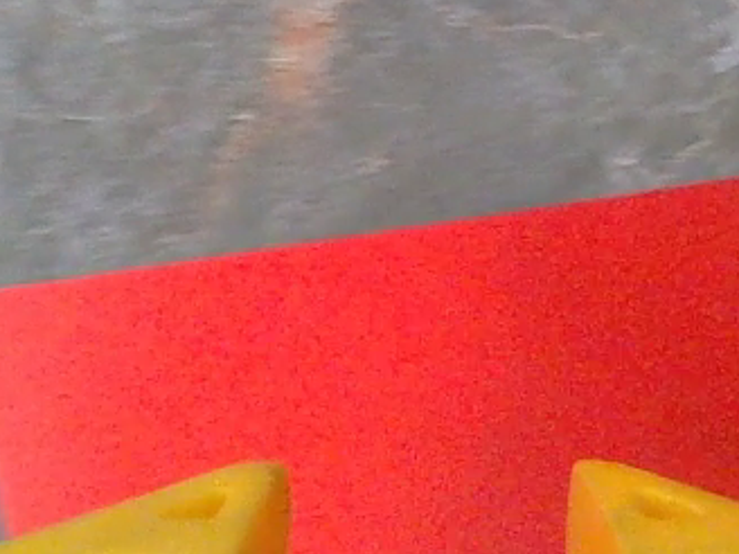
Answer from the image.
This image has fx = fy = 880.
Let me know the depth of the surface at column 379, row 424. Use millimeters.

130mm

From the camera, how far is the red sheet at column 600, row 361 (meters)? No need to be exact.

0.11m

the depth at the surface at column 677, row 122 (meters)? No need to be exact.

0.10m

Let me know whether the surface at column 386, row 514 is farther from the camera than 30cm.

no

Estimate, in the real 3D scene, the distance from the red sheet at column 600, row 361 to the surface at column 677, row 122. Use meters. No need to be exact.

0.03m

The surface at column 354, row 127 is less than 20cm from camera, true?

yes

